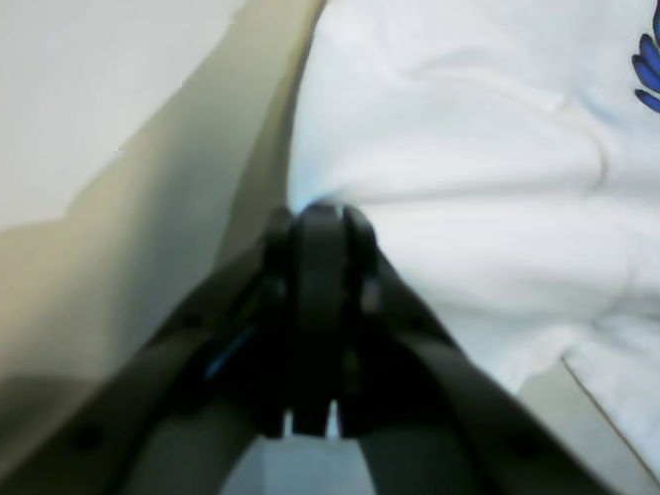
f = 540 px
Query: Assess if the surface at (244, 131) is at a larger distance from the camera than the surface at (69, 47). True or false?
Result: True
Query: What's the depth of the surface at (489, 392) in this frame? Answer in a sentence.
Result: The surface at (489, 392) has a depth from the camera of 73 millimetres.
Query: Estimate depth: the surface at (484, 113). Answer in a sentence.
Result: Relative to the camera, the surface at (484, 113) sits at a depth of 167 millimetres.
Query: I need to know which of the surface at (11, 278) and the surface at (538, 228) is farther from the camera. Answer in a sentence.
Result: Of the pair the surface at (11, 278) and the surface at (538, 228), the one farther out is the surface at (538, 228).
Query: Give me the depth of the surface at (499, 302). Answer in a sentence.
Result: The surface at (499, 302) sits 175 millimetres from the camera.
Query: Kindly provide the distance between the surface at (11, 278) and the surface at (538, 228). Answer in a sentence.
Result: The surface at (11, 278) and the surface at (538, 228) sit about 152 millimetres from each other.
